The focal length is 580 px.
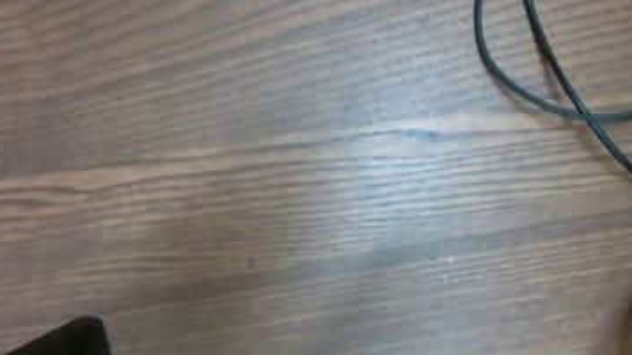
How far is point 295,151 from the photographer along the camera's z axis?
1.093 ft

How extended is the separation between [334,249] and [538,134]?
0.458 ft

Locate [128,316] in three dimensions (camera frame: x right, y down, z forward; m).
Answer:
(-0.098, 0.074, 0.330)

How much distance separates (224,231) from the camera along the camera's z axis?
331mm

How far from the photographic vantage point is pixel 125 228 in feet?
1.088

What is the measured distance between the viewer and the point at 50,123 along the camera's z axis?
33.4cm

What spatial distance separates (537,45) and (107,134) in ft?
0.832

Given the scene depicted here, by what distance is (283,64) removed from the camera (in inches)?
13.20

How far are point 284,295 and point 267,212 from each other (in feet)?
0.155

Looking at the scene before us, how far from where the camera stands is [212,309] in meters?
0.329

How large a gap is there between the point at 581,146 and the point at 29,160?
31.3 centimetres

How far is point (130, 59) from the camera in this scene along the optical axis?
1.102ft

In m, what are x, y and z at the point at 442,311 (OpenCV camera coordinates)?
(0.073, 0.077, 0.329)

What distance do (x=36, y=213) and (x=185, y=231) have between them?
0.254ft

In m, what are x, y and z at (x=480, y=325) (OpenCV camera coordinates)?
(0.095, 0.086, 0.328)

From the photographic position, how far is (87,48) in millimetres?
336

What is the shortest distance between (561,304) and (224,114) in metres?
0.225

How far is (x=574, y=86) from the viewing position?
1.097ft
